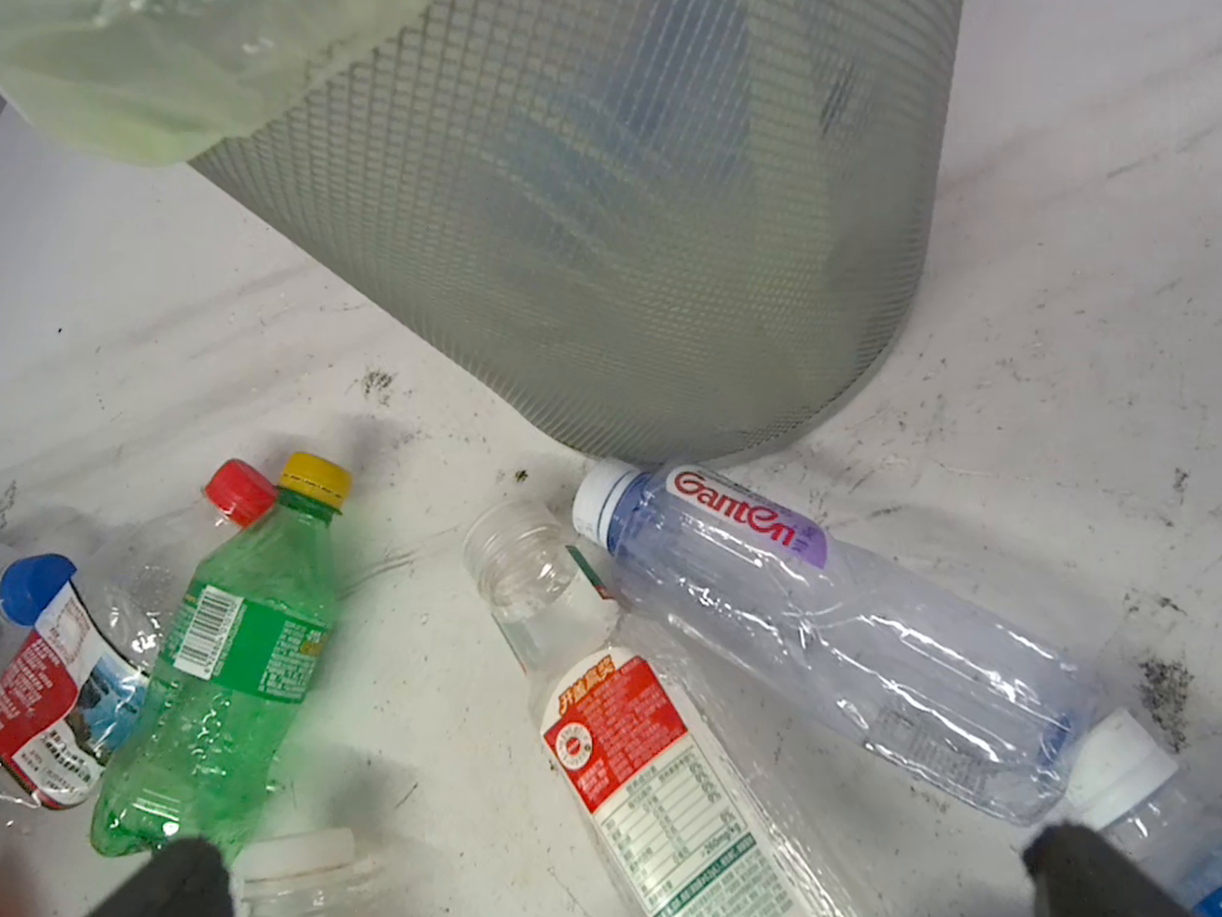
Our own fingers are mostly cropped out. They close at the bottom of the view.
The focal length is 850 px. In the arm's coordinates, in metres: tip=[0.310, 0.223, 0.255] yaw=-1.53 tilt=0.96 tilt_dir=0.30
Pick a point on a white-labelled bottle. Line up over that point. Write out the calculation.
White-labelled bottle: pixel (713, 850)
Where the gripper would land: (823, 838)
Error right in the picture ≈ -0.030 m
Error up in the picture ≈ -0.003 m
Picture right, in the arm's axes = (cos(yaw), sin(yaw)) = (cos(-1.53), sin(-1.53)) = (0.041, -0.999)
Picture up, in the arm's axes = (-sin(yaw), cos(yaw)) = (0.999, 0.041)
Move = error right × picture right + error up × picture up = -0.030 × (0.041, -0.999) + (-0.003) × (0.999, 0.041) = (-0.004, 0.030) m
Goal = tip + move = (0.310, 0.223) + (-0.004, 0.030) = (0.306, 0.253) m
Distance to move = √((-0.004)² + 0.030²) = 0.030 m
Already lined up (within 0.02 m)? 0.030 ≥ 0.02, so no
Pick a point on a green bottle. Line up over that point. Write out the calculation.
Green bottle: pixel (260, 605)
Where the gripper would land: (823, 838)
Error right in the picture ≈ -0.215 m
Error up in the picture ≈ 0.080 m
Picture right, in the arm's axes = (cos(yaw), sin(yaw)) = (cos(-1.53), sin(-1.53)) = (0.041, -0.999)
Picture up, in the arm's axes = (-sin(yaw), cos(yaw)) = (0.999, 0.041)
Move = error right × picture right + error up × picture up = -0.215 × (0.041, -0.999) + 0.080 × (0.999, 0.041) = (0.071, 0.218) m
Goal = tip + move = (0.310, 0.223) + (0.071, 0.218) = (0.381, 0.441) m
Distance to move = √(0.071² + 0.218²) = 0.229 m
Already lined up (within 0.02 m)? 0.229 ≥ 0.02, so no
